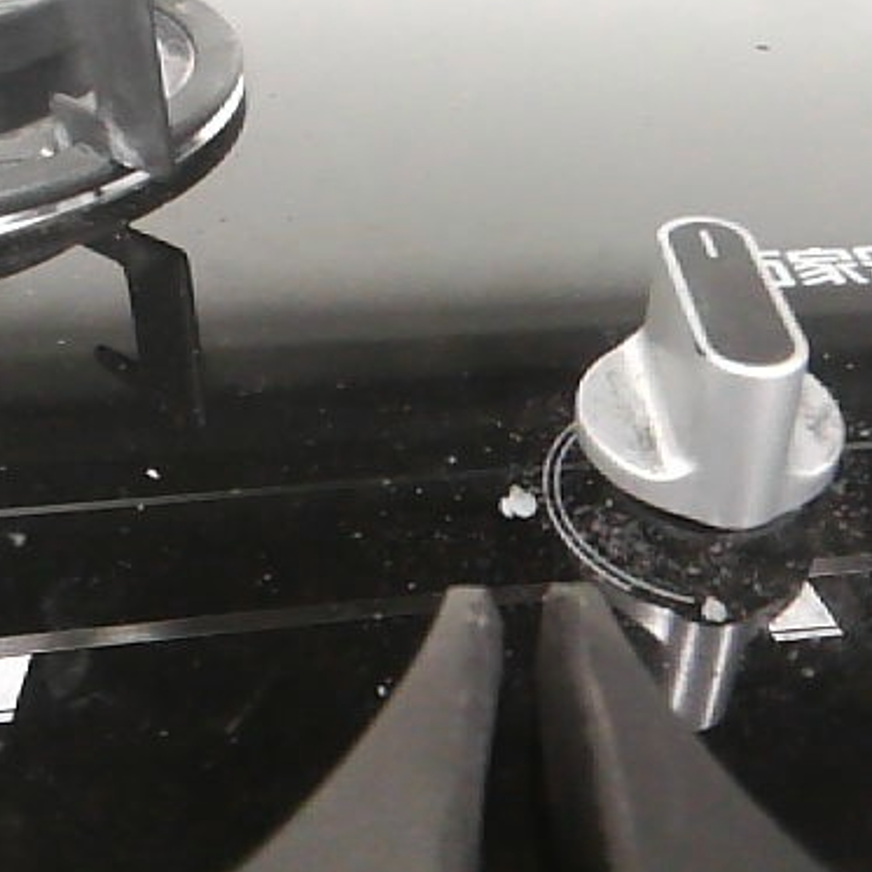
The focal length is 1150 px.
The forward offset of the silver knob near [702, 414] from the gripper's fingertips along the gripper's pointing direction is 5.8 cm.
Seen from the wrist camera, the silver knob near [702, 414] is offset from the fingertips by 2.8 cm right.
